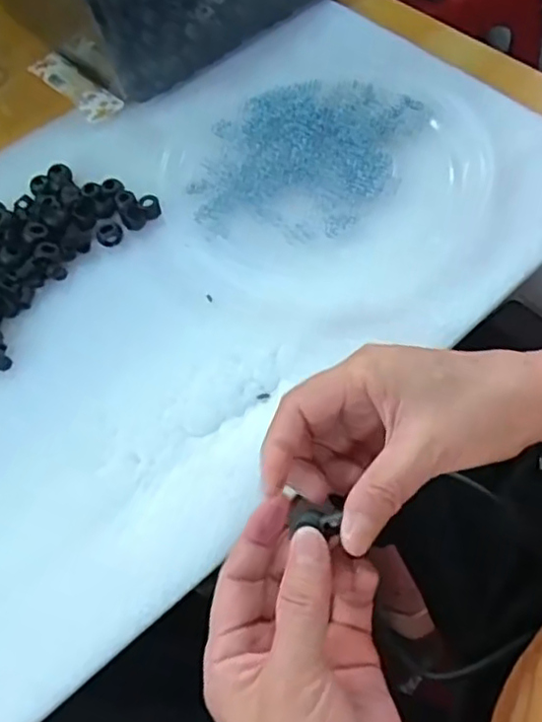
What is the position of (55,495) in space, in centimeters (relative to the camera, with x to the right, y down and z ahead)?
(-12.5, 7.7, 38.8)

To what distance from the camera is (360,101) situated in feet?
1.705

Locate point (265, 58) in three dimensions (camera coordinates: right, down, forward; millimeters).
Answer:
(-5, -269, 549)

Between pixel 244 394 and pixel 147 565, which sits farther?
pixel 244 394

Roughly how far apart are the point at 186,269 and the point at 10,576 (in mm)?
219

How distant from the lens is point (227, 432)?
403 millimetres

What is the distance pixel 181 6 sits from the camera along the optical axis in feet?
1.757

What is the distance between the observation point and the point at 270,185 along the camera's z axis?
1.591 feet

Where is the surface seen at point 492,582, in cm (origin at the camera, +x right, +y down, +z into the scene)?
(13.7, 13.6, 39.6)

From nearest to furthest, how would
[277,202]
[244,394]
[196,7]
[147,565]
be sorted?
[147,565] → [244,394] → [277,202] → [196,7]

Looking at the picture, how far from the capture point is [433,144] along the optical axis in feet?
1.596

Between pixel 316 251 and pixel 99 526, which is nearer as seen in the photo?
pixel 99 526

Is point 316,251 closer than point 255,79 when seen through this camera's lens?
Yes

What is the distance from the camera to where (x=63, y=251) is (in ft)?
1.530

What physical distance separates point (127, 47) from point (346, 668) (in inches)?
19.48

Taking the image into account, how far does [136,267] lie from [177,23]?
0.768 feet

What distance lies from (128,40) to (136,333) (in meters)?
0.270

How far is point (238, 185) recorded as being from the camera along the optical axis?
0.488 m

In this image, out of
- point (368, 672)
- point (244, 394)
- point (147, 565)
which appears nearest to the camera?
point (368, 672)

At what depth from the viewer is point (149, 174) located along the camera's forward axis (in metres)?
0.498

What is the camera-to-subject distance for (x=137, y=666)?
377mm

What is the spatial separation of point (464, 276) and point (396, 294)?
49 mm

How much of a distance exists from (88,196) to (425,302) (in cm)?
26.6
